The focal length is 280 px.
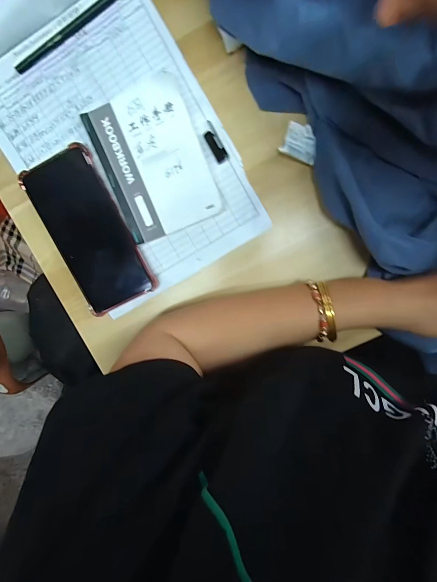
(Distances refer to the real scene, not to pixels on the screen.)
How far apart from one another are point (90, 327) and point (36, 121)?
0.226m

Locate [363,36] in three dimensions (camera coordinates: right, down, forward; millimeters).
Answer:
(100, -177, 194)

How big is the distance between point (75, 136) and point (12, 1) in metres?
0.121

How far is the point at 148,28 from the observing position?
273 millimetres

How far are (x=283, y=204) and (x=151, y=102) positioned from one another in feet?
0.546

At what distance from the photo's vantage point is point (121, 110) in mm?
275

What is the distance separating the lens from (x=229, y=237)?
1.000 feet

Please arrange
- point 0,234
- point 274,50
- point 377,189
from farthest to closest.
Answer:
point 0,234 > point 377,189 > point 274,50

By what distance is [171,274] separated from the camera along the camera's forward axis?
0.306 m

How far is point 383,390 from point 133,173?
303 millimetres

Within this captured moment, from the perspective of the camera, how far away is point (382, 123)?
25.6 centimetres

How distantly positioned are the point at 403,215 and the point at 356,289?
3.33 inches

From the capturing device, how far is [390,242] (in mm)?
263

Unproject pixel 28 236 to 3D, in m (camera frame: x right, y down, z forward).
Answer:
(-0.211, -0.060, 0.310)

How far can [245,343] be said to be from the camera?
0.267 meters

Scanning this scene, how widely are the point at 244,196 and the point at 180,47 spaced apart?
154mm

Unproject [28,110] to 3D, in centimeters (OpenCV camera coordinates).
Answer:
(-19.7, -18.7, 29.0)

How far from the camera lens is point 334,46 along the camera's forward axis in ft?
0.672

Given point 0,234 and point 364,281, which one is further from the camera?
point 0,234

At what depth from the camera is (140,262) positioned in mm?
299

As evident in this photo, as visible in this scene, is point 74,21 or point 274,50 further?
point 74,21

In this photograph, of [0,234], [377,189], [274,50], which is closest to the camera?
[274,50]
